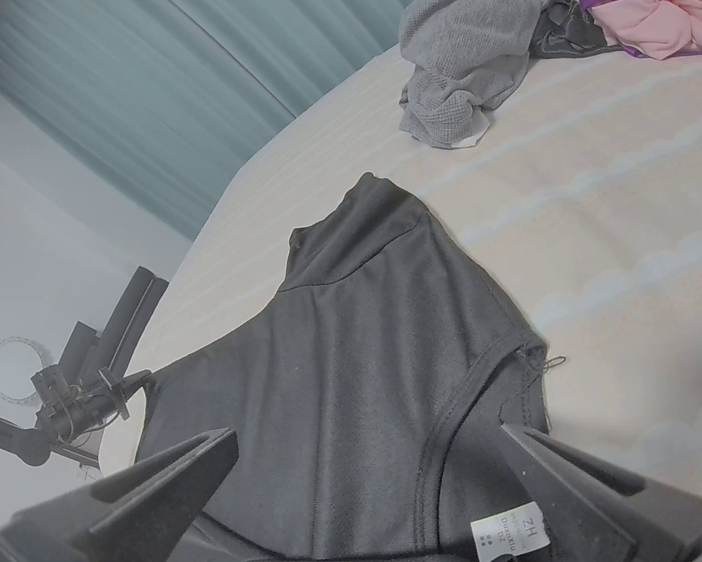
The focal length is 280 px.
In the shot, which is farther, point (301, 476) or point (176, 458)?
point (301, 476)

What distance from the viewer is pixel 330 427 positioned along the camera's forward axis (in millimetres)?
169

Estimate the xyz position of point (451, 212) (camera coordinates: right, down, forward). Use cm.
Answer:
(7.8, -5.4, 21.2)

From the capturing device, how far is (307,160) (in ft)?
1.87

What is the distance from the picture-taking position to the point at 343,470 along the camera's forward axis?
147mm

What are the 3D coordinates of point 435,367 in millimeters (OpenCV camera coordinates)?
(47, 48, 149)

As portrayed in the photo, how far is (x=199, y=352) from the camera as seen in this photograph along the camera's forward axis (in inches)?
15.10

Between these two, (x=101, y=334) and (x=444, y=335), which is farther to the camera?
(x=101, y=334)

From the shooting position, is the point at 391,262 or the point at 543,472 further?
the point at 391,262

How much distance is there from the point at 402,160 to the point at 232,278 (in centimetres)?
33.7

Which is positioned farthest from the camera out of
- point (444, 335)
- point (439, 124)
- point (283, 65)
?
point (283, 65)

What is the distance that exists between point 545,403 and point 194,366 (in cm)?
41.7

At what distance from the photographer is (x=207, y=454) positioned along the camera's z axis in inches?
2.79

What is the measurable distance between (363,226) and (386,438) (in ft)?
0.55

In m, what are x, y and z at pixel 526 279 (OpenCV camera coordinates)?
(0.099, -0.002, 0.145)

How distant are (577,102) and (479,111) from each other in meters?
0.09

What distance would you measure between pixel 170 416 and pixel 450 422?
16.06 inches

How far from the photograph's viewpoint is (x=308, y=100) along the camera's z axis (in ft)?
4.51

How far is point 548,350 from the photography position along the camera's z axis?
118mm

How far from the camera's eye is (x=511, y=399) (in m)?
0.12

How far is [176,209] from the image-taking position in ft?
7.17

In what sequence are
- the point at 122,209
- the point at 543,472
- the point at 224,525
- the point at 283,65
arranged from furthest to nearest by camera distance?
1. the point at 122,209
2. the point at 283,65
3. the point at 224,525
4. the point at 543,472

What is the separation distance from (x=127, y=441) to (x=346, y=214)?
0.66 m
